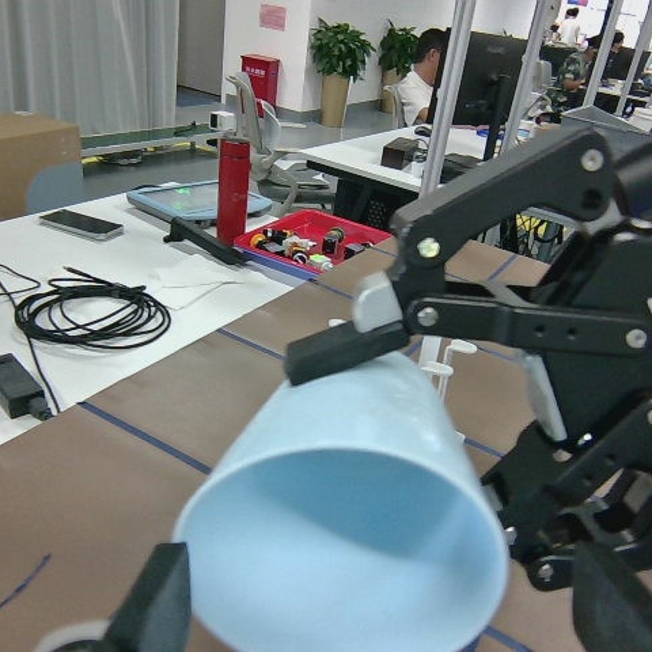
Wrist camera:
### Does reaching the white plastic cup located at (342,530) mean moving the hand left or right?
left

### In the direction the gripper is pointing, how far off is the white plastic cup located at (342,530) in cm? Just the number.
4.8

